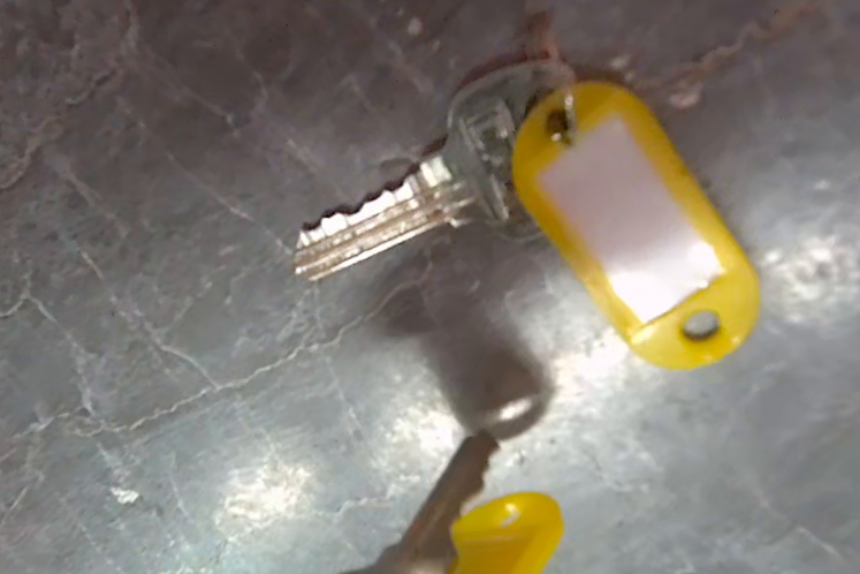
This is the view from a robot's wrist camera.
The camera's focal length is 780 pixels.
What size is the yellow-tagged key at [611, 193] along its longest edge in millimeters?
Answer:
49 mm, roughly.
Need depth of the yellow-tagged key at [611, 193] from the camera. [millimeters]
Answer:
That's 116 mm.
